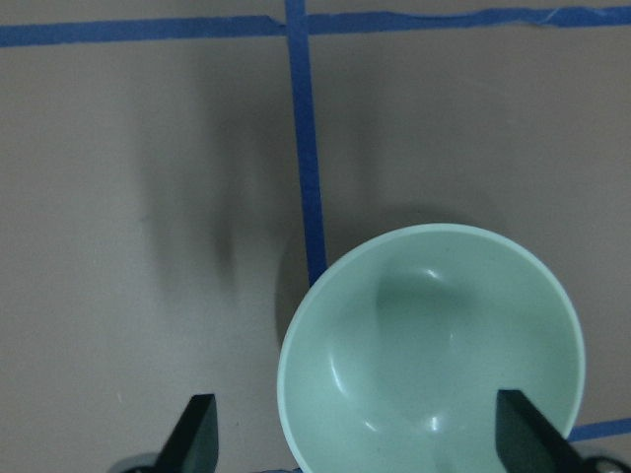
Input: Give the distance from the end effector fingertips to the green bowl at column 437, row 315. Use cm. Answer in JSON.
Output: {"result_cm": 9.5}
